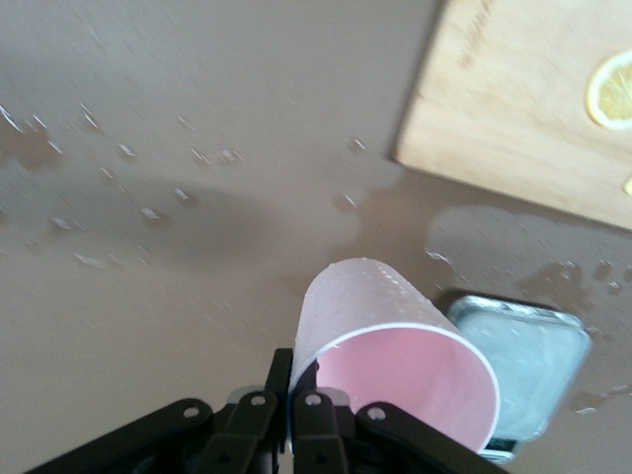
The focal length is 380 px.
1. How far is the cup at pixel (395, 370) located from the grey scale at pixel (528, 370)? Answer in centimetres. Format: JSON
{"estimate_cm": 25.9}
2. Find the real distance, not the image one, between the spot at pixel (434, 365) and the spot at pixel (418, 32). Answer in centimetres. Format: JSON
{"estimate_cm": 25.9}
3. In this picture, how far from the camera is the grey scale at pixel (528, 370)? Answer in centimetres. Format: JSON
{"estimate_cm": 37.6}
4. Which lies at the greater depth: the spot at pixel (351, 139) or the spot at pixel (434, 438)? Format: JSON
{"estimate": "spot at pixel (351, 139)"}
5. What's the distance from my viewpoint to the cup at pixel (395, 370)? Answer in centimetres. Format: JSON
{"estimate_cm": 19.0}
